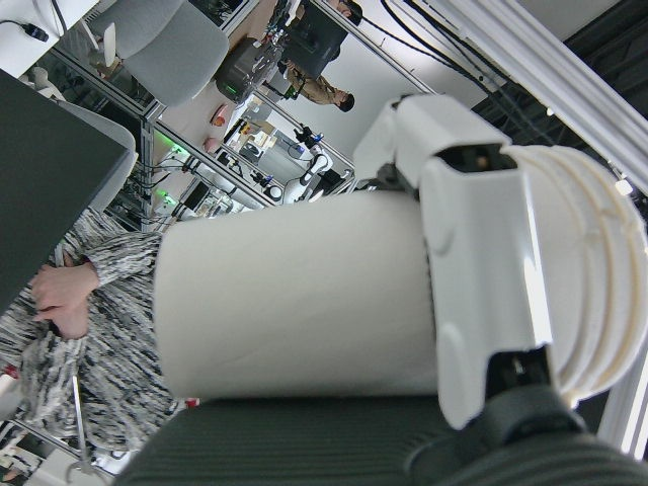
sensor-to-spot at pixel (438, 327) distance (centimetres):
9
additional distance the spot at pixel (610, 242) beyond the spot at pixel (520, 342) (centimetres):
2
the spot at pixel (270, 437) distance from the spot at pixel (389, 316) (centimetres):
3
